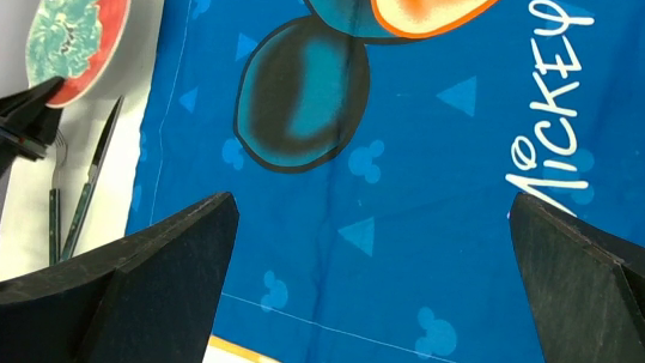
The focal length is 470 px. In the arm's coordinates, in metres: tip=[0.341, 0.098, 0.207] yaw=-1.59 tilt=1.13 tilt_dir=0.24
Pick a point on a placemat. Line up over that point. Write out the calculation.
Placemat: at (470, 150)
Where the gripper would land: (521, 219)
Offset right in the image ≈ -0.032 m
Offset up in the image ≈ 0.051 m
Image right, in the arm's axes = (cos(yaw), sin(yaw)) = (cos(-1.59), sin(-1.59)) = (-0.019, -1.000)
Image up, in the arm's axes = (-sin(yaw), cos(yaw)) = (1.000, -0.019)
Move = offset right * image right + offset up * image up = -0.032 * (-0.019, -1.000) + 0.051 * (1.000, -0.019) = (0.052, 0.031) m
Goal = tip + move = (0.341, 0.098) + (0.052, 0.031) = (0.393, 0.129) m
Length of the move = sqrt(0.052^2 + 0.031^2) = 0.061 m
Lined up to begin with (within 0.02 m)? 0.061 >= 0.02, so no
